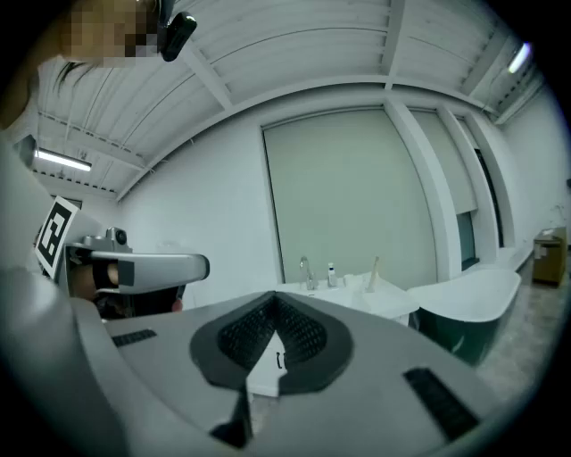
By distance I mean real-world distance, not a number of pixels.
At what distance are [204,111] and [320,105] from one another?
1.307m

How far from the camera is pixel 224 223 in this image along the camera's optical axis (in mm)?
1147

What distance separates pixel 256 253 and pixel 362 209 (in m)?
0.960

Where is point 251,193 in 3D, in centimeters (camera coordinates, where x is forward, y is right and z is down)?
(111.2, -28.1, -29.0)

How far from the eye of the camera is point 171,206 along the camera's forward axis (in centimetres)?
135.9

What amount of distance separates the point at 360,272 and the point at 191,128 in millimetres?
2313

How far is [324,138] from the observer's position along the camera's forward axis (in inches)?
46.58

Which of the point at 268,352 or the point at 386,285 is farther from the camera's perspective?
the point at 386,285

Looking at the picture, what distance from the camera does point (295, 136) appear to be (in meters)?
1.252

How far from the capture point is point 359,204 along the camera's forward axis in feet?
3.474

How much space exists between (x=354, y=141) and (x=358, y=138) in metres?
0.057

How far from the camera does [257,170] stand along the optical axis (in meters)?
1.121

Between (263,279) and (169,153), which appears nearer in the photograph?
(263,279)

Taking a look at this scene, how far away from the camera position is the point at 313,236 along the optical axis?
1.119m

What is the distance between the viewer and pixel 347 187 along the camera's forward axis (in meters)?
1.094

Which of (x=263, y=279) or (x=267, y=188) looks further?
(x=267, y=188)

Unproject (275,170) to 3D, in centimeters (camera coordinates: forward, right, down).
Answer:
(125.8, -8.8, -55.0)
